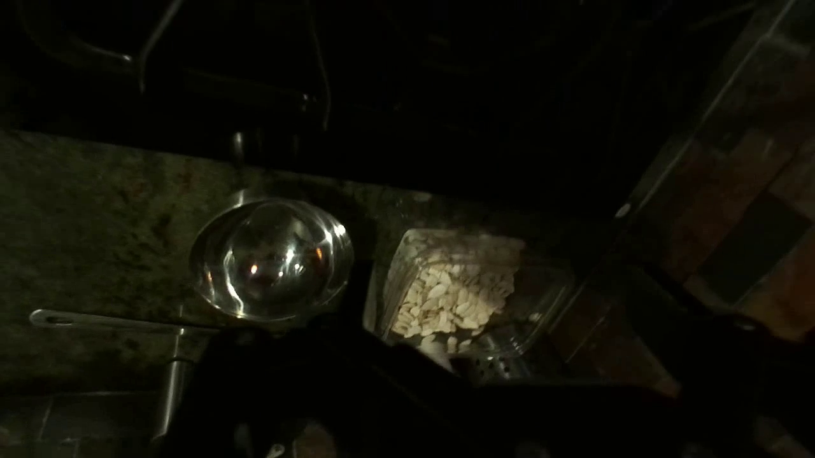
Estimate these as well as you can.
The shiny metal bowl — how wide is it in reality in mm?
around 128 mm
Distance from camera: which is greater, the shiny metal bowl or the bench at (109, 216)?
the shiny metal bowl
